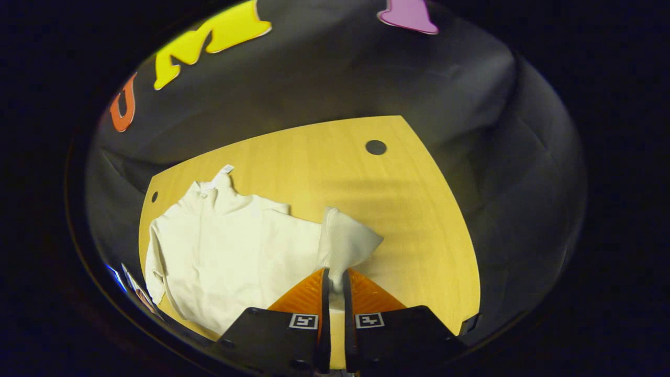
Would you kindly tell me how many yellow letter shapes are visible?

Just one.

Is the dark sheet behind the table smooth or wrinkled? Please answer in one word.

Wrinkled

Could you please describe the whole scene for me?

A black gripper with orange parts is holding a piece of a cream-white garment that lies on a pale wooden table. Dark, wrinkled material surrounds the table, and colourful letter shapes can be seen near the top of the view.

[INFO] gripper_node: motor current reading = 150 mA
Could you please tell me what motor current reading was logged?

The logged motor current reading was 150 mA.

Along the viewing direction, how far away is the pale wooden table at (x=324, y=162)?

0.406 m or so.

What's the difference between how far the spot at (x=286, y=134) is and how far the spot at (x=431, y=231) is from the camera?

I'd say 0.173 m.

